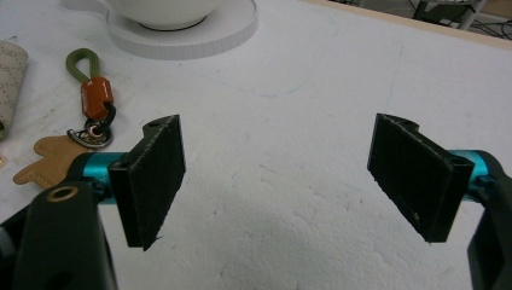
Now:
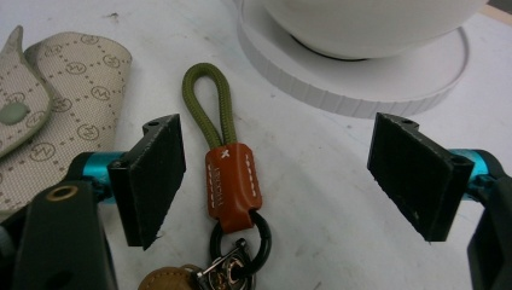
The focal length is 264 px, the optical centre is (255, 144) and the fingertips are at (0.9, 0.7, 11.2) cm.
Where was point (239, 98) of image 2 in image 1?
[108, 65]
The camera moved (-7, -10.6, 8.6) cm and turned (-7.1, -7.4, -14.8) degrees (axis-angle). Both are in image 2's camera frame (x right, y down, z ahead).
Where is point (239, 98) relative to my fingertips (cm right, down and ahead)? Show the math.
Same point in image 1: (108, 65)
Lens distortion: small
Corrected for the turn = (108, 65) rotated by (7.1, 7.4, 14.8) degrees = (172, 3)
Shift in y = 3 - 98 = -95 px
Pixels from centre = 3 - 144 = -141 px
Depth = (focal length * move down - pixels from centre * move ahead) / shift = (264 * (-10.6) - (-141) * 8.6) / (-95) = (-2798.4 - (-1212.6)) / (-95) = -1585.8 / (-95) = 16.7 cm
Right of the camera = (x - centre x) * depth / focal length = (239 - 255) * 16.7 / 264 = -1.0 cm
Down from the camera = (y - centre y) * depth / focal length = (98 - 144) * 16.7 / 264 = -2.9 cm
Offset = (right, down, depth) - fingertips = (-1.0, -2.9, 16.7) - (0.9, 0.7, 11.2) = (-1.9, -3.6, 5.5) cm
Between the fingers? no
